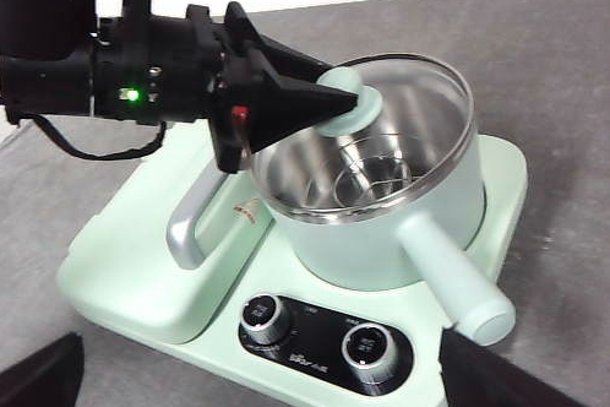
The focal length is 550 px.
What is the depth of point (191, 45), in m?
0.312
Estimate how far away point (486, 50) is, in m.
0.610
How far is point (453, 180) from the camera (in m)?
0.343
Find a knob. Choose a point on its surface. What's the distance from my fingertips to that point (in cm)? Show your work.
Where the fingertips would meet: at (265, 349), depth: about 12.3 cm
Knob: at (369, 349), depth: about 35.1 cm
Forward = object depth - fingertip depth = 35.1 - 12.3 = 22.8 cm
Right of the fingertips: about 6.8 cm
Down from the fingertips: about 5.5 cm
Straight-line distance = sqrt(forward^2 + right^2 + down^2) = sqrt(22.8^2 + 6.8^2 + 5.5^2) = 24.4 cm
